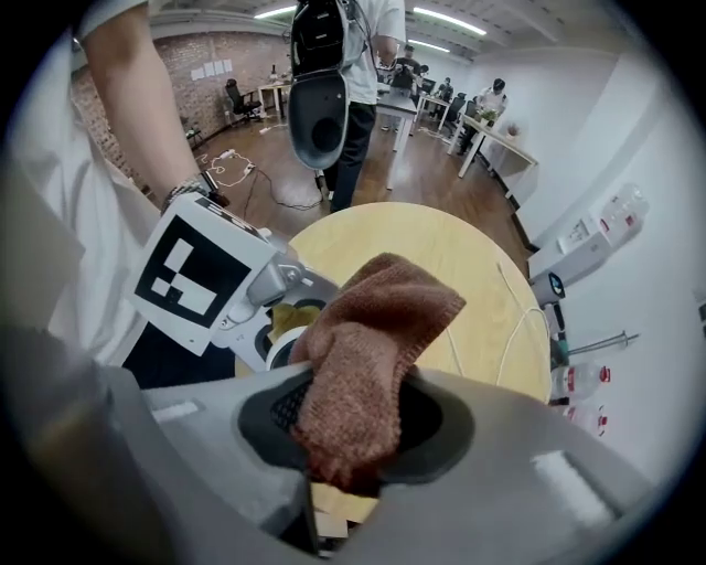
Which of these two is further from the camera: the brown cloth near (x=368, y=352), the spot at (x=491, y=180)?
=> spot at (x=491, y=180)
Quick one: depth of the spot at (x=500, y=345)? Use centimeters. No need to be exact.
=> 23
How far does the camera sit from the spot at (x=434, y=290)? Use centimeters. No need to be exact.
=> 8
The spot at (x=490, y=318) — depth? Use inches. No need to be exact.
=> 10
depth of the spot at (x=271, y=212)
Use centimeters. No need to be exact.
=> 139
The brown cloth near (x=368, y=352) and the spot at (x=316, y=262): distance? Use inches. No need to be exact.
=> 9
